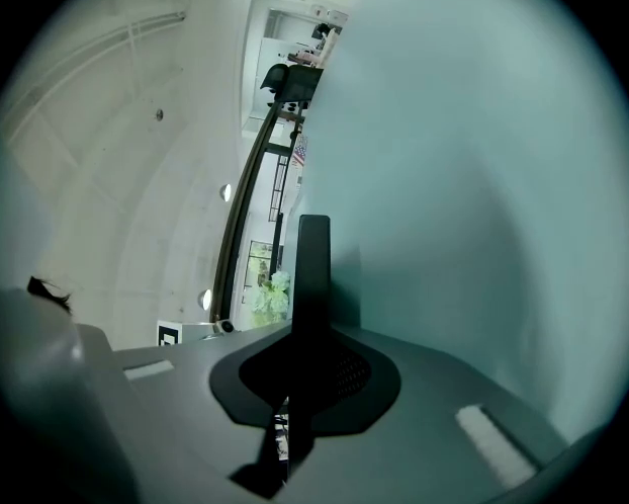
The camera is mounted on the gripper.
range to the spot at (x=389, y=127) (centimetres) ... 8.3
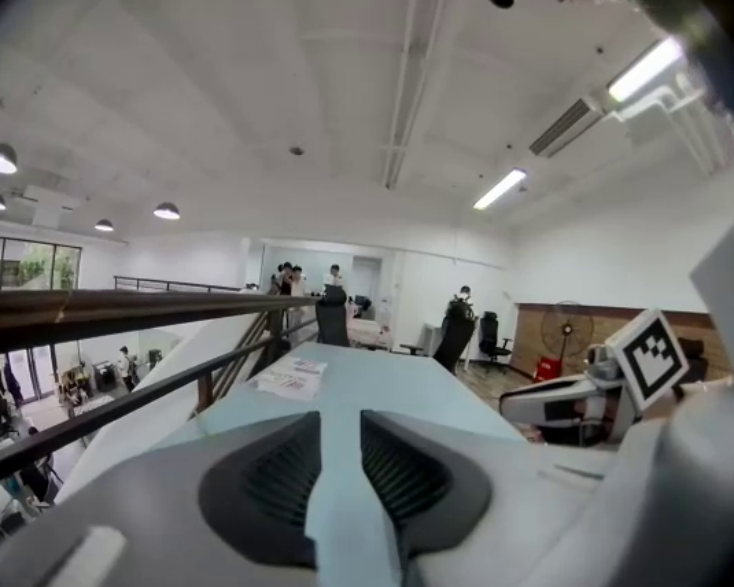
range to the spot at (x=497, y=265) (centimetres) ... 383.9
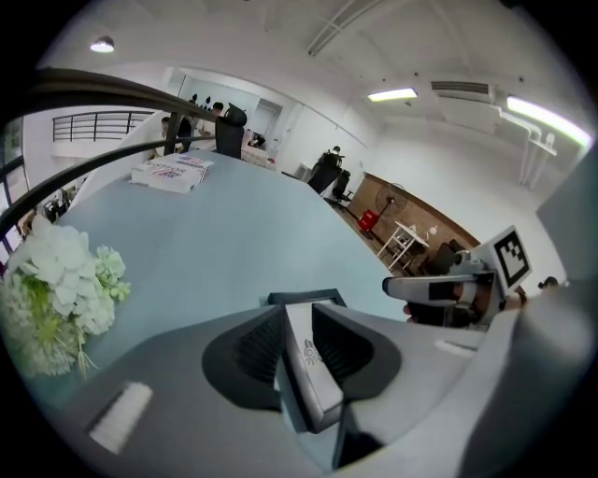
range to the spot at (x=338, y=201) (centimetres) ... 423.3
